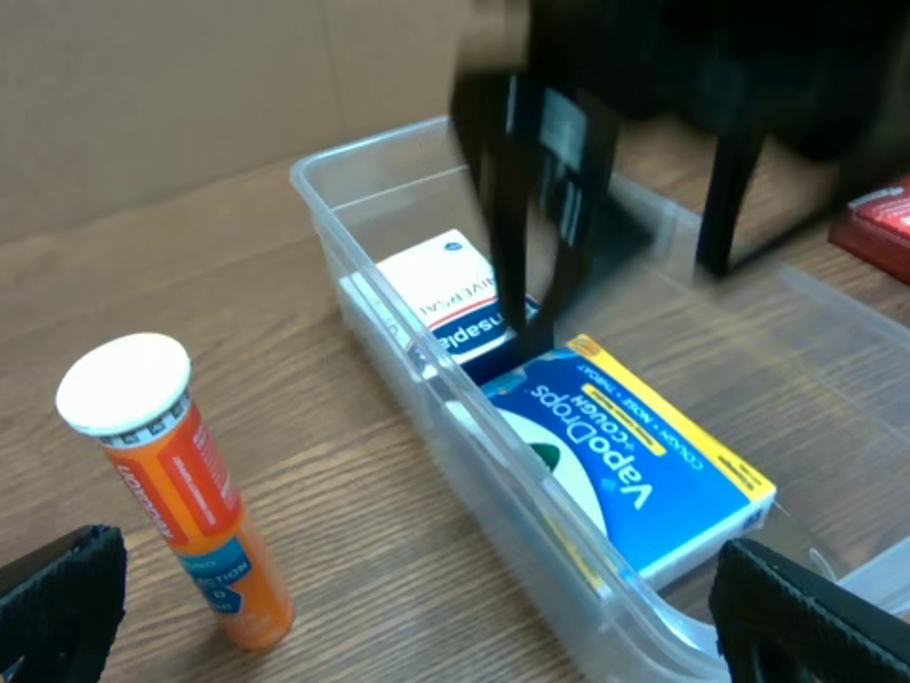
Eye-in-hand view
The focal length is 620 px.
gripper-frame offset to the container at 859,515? Move 18.3 cm to the right, 10.2 cm down and 12.4 cm forward.
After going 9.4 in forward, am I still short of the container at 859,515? no
